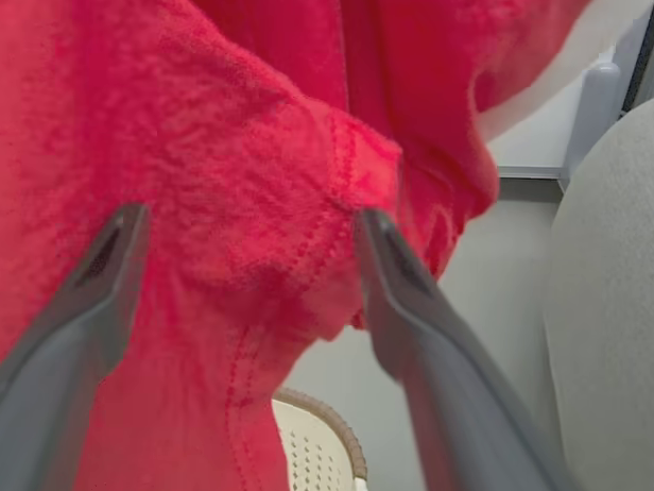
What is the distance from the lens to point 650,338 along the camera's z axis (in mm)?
333

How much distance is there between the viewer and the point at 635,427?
0.331 m

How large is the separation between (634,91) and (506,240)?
257 mm

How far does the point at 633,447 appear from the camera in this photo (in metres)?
0.331

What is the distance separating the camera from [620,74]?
69.0 cm

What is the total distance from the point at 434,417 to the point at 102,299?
51mm

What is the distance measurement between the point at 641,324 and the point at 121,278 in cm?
34.5

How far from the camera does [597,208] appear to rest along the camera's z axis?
43.6 centimetres

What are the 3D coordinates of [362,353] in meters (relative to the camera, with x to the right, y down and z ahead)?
(0.040, 0.131, 0.664)

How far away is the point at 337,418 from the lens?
0.430m

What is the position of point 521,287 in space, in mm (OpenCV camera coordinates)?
(256, 54, 742)

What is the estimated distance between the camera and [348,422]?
60.1cm

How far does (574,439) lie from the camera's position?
1.391ft

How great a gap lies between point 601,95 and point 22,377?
784 mm

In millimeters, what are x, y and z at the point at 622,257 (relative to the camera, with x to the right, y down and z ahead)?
(199, 7, 381)

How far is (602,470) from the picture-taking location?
366mm
